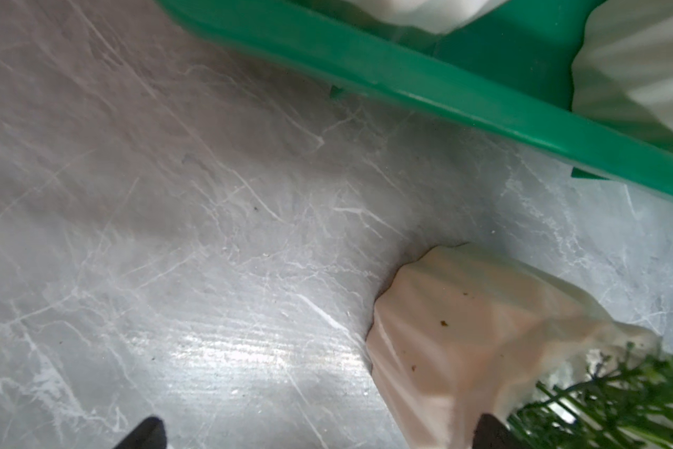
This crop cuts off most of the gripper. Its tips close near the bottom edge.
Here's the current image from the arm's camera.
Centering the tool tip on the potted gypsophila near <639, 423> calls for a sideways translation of 0.08 m to the right.
